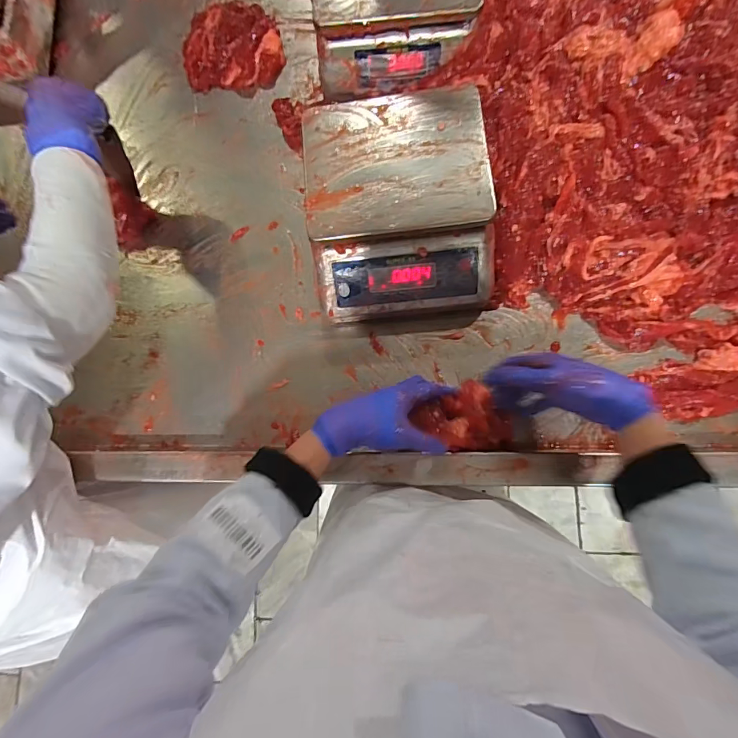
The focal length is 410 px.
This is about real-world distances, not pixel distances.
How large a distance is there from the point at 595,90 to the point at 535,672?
0.637 metres

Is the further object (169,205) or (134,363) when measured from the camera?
(169,205)

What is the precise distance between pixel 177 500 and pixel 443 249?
0.496 metres

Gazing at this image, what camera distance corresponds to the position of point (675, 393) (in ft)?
1.693

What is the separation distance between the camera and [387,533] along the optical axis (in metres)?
0.324

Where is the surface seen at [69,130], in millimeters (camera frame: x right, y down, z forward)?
(-327, -260, 452)

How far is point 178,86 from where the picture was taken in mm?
694

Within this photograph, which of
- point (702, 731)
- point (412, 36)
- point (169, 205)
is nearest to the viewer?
point (702, 731)

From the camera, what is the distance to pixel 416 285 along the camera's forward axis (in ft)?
1.763

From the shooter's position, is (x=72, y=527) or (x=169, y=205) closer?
(x=72, y=527)

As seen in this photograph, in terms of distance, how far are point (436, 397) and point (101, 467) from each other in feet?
1.446

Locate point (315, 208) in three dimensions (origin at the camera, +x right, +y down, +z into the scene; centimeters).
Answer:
(-6.4, -19.3, 49.9)

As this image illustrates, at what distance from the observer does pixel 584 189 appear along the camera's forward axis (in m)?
0.530

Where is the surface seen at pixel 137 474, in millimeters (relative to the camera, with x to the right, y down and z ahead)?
(-299, 137, 531)

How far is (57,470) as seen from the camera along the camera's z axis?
490mm

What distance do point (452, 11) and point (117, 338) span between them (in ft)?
2.098

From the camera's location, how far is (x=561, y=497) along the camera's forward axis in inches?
49.38

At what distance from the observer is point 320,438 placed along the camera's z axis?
41.1cm

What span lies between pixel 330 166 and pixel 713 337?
0.524 meters

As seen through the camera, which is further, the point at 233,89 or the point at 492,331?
the point at 233,89

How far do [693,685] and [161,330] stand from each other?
2.133 feet

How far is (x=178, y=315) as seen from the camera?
0.611m

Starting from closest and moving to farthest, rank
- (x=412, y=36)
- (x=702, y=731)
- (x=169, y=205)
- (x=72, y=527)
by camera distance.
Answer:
(x=702, y=731), (x=72, y=527), (x=412, y=36), (x=169, y=205)
